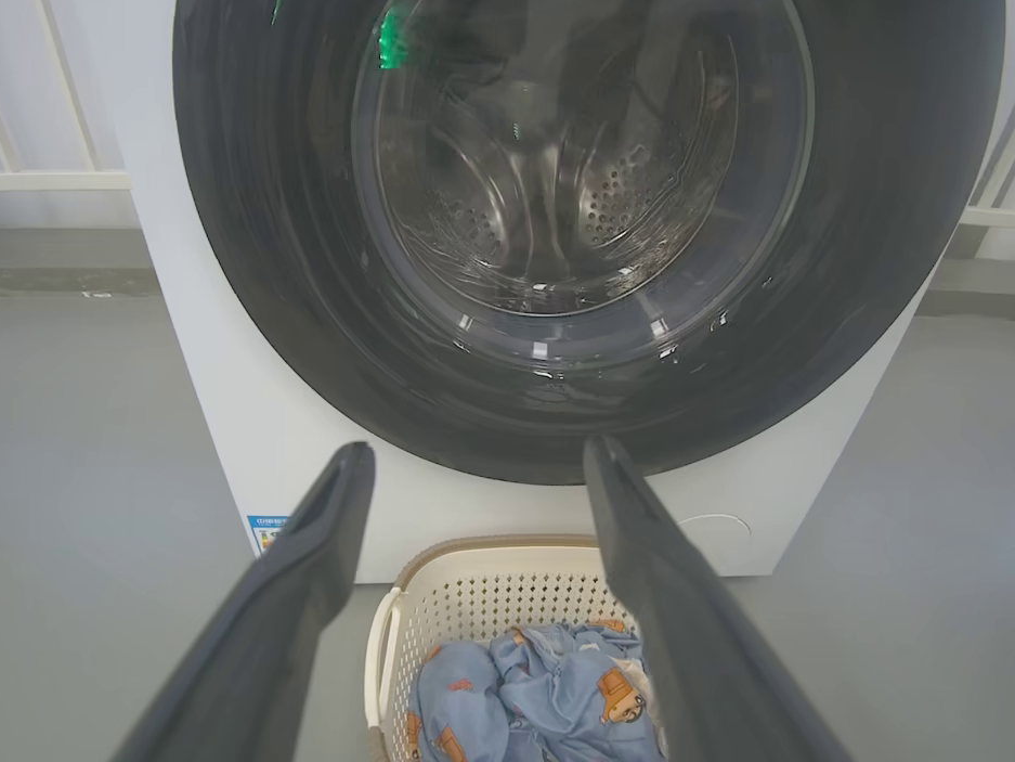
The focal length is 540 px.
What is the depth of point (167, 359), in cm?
90.9
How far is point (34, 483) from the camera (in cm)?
67.6
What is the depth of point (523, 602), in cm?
53.4
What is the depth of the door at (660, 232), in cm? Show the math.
Actual size ≈ 45.2 cm
Edge pixels: (206, 232), (950, 232)
Apparent size = 950 − 206 = 744 px
Depth = focal length × actual size ÷ apparent size = 540 × 45.2 ÷ 744 = 32.8 cm
